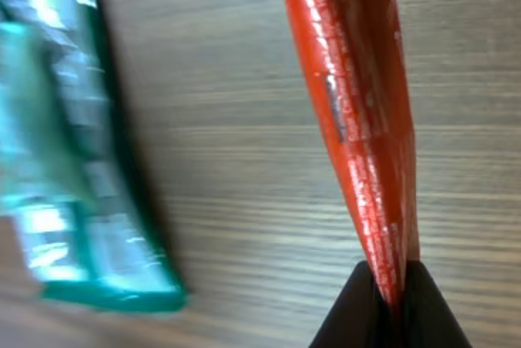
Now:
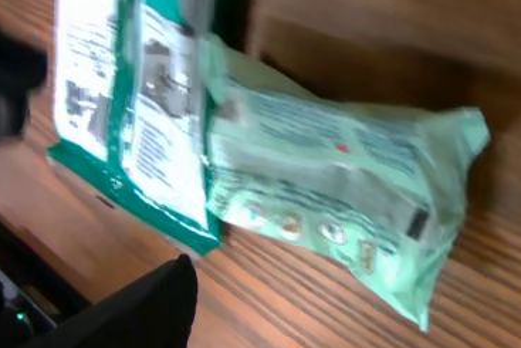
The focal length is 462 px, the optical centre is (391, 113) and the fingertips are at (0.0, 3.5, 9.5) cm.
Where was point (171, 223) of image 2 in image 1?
[148, 301]
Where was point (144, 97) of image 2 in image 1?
[94, 218]
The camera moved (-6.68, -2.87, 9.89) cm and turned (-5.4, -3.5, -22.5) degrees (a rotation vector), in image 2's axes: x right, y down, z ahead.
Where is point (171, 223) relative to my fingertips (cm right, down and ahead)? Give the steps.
Same point in image 1: (148, 301)
Lens distortion: small
Without the rotation = (148, 301) rotated by (5.4, 3.5, 22.5) degrees = (146, 153)
Shift in y = 153 − 223 = -70 px
Pixels from centre = 153 − 113 = 40 px
Depth = (focal length × move down − pixels from centre × move ahead) ÷ shift = (462 × (-2.87) − 40 × 9.89) ÷ (-70) = (-1325.94 − 395.6) ÷ (-70) = -1721.54 ÷ (-70) = 24.6 cm
Right of the camera = (x − centre x) × depth ÷ focal length = (171 − 391) × 24.6 ÷ 462 = -11.7 cm
Down from the camera = (y − centre y) × depth ÷ focal length = (223 − 113) × 24.6 ÷ 462 = 5.9 cm
Offset = (right, down, depth) − fingertips = (-11.7, 5.9, 24.6) − (0.0, 3.5, 9.5) = (-11.7, 2.4, 15.1) cm
Between the fingers? no
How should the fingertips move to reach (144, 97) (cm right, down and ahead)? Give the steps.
Same point in image 1: (94, 218)
Lens distortion: small
Without the rotation = (94, 218) rotated by (5.4, 3.5, 22.5) degrees = (125, 61)
Shift in y = 61 − 97 = -36 px
Pixels from centre = 61 − 113 = -52 px
Depth = (focal length × move down − pixels from centre × move ahead) ÷ shift = (462 × (-2.87) − (-52) × 9.89) ÷ (-36) = (-1325.94 − (-514.28)) ÷ (-36) = -811.66 ÷ (-36) = 22.5 cm
Right of the camera ≈ -12.2 cm
Down from the camera ≈ -0.8 cm
Offset = (right, down, depth) − fingertips = (-12.2, -0.8, 22.5) − (0.0, 3.5, 9.5) = (-12.2, -4.3, 13.0) cm
Between the fingers? no
